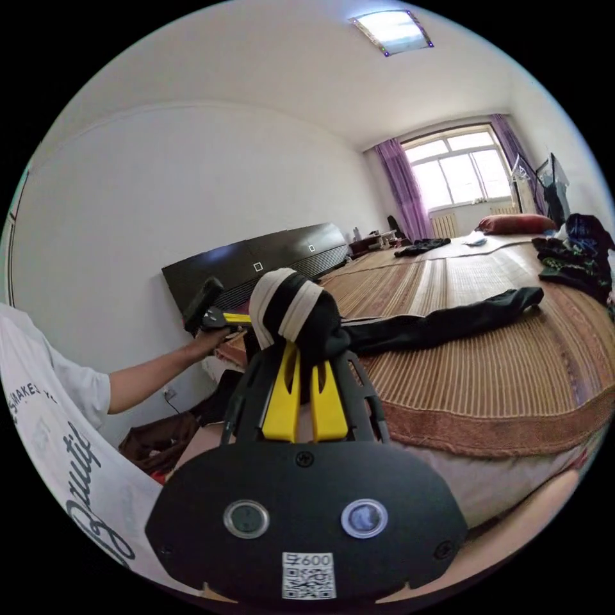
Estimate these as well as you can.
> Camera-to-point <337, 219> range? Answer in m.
2.69 m
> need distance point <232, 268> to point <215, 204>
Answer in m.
0.72 m
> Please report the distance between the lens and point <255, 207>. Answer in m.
1.76 m
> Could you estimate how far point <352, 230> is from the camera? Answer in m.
2.96 m
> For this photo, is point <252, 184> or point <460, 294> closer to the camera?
point <460, 294>
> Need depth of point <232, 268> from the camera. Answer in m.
1.51 m
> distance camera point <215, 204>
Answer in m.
1.47 m
